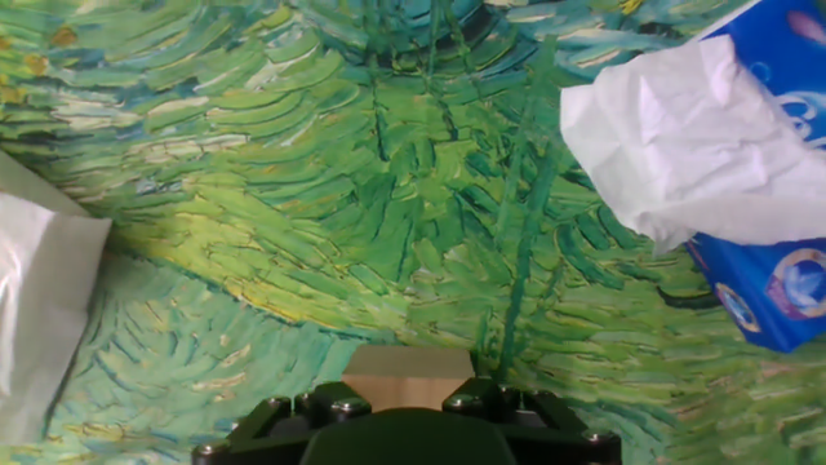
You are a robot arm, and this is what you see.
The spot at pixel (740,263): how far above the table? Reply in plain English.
Measured up from the table, the spot at pixel (740,263) is at 4.3cm.
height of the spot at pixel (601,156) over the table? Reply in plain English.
Measured up from the table, the spot at pixel (601,156) is at 3.9cm.
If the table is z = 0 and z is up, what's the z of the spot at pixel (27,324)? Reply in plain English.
The spot at pixel (27,324) is 3.5cm above the table.
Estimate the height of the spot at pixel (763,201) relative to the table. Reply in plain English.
Measured up from the table, the spot at pixel (763,201) is at 5.5cm.
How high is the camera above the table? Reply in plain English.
The lens's height over the table is 29.5cm.
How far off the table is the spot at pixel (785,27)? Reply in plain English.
Relative to the table, the height of the spot at pixel (785,27) is 4.5cm.
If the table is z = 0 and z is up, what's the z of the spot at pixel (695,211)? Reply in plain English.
Measured up from the table, the spot at pixel (695,211) is at 5.7cm.
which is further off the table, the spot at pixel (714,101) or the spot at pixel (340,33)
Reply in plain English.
The one that's higher is the spot at pixel (714,101).
